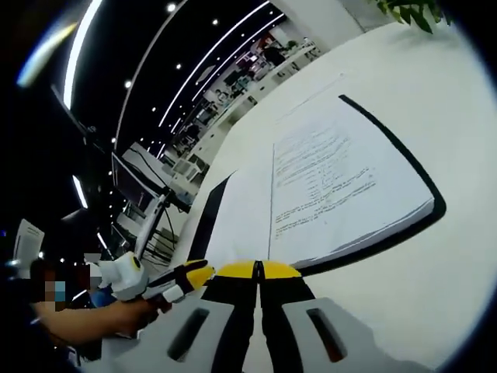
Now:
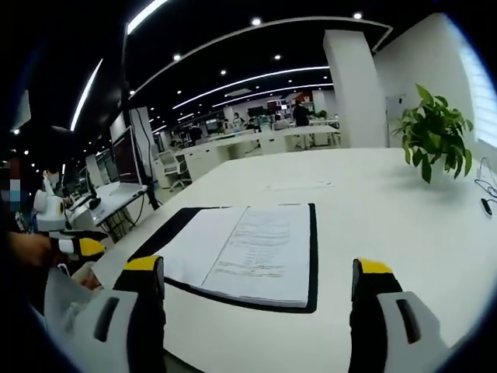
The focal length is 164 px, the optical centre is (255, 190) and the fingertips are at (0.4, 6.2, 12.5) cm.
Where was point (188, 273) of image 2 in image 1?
[244, 258]
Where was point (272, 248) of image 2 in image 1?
[334, 157]
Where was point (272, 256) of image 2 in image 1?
[342, 164]
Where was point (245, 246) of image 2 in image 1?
[297, 178]
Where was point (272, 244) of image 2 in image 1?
[332, 152]
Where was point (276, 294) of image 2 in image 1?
[385, 212]
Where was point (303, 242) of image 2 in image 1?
[367, 127]
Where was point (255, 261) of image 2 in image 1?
[323, 187]
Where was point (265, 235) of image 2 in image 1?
[315, 150]
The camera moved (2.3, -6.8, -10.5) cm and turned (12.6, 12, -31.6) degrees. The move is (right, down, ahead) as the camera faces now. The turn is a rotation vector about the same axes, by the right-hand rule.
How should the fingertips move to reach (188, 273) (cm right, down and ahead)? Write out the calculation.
Same point in image 1: (244, 258)
Lens distortion: too large to triangulate
Estimated depth: about 28.2 cm
Right of the camera: about -13.5 cm
Down from the camera: about 16.9 cm
From the fingertips = (right, down, depth) - fingertips = (-13.5, 16.9, 28.2) - (0.4, 6.2, 12.5) = (-13.9, 10.7, 15.7) cm
Between the fingers? no
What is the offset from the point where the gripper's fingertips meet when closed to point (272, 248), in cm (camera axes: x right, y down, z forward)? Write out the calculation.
Same point in image 1: (334, 157)
Lens distortion: too large to triangulate
Estimated depth: about 31.5 cm
Right of the camera: about 3.4 cm
Down from the camera: about 11.6 cm
From the fingertips = (right, down, depth) - fingertips = (3.4, 11.6, 31.5) - (0.4, 6.2, 12.5) = (3.0, 5.4, 19.0) cm
Between the fingers? no
